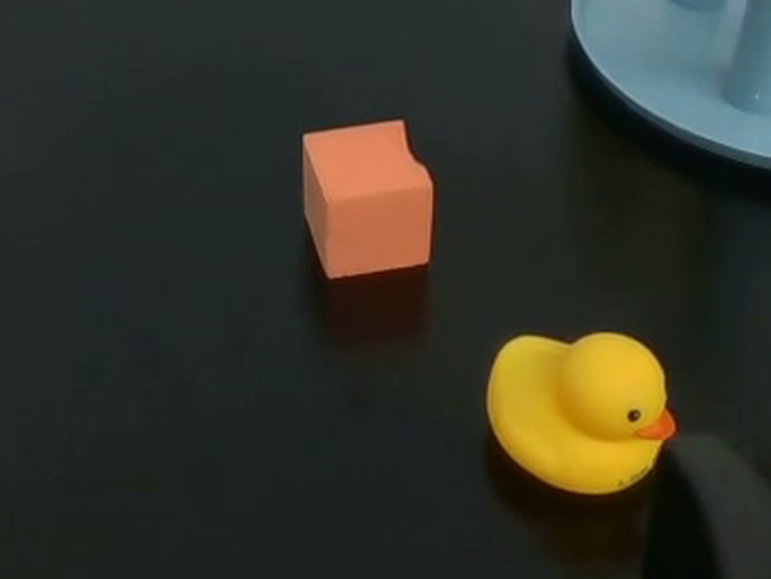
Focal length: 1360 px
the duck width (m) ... 0.051
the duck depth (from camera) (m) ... 0.388
